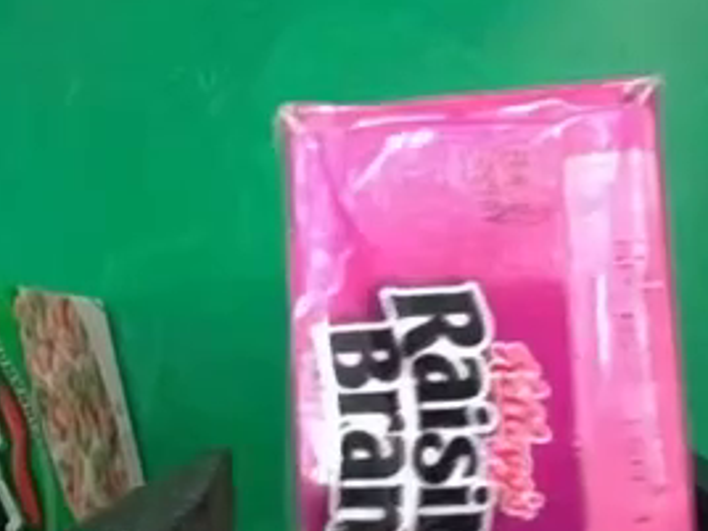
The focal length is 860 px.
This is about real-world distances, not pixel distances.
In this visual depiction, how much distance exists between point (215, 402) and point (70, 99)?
86 mm

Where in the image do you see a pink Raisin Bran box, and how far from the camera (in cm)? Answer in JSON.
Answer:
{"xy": [479, 424], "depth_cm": 8.3}

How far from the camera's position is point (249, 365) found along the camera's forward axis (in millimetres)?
211

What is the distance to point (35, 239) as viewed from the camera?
0.716 ft

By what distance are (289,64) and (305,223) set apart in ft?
0.455

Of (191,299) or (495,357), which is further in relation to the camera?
(191,299)

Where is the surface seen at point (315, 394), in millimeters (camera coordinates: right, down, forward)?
(-4, 13, 85)

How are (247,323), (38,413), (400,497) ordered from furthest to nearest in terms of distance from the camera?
(247,323) → (38,413) → (400,497)

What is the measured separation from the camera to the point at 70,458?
172mm

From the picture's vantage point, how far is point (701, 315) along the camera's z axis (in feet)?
0.673

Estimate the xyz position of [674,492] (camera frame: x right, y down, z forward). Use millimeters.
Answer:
(31, 22, 82)

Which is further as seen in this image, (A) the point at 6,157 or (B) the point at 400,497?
(A) the point at 6,157

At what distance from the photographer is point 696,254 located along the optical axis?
0.207m

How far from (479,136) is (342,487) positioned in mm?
38

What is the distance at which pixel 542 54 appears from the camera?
0.706 feet

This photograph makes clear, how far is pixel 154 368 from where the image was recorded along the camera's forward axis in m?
0.212

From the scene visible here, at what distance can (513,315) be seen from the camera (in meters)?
0.085
